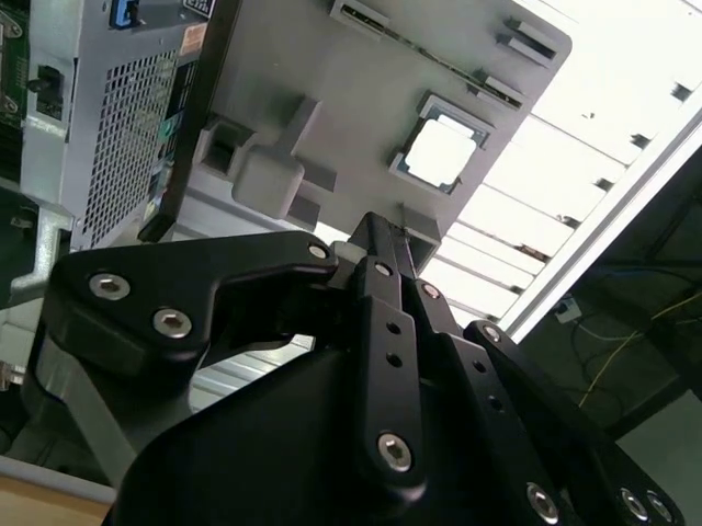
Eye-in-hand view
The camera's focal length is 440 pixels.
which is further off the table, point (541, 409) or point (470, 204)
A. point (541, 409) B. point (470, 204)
A. point (541, 409)
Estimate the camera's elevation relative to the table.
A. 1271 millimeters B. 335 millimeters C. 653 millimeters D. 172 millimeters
B. 335 millimeters
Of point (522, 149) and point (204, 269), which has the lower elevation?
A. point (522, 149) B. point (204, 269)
A. point (522, 149)
